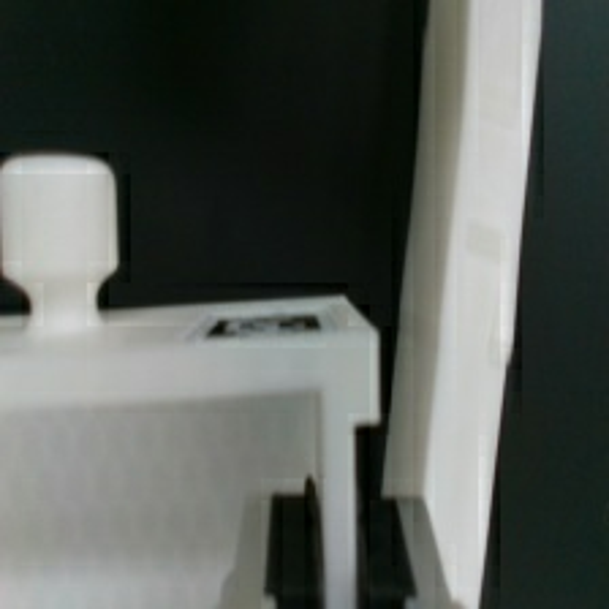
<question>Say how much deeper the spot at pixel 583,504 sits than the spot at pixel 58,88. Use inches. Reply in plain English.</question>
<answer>The depth gap between the spot at pixel 58,88 and the farther spot at pixel 583,504 is 1.4 inches.</answer>
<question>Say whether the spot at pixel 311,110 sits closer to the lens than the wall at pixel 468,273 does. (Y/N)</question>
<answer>N.</answer>
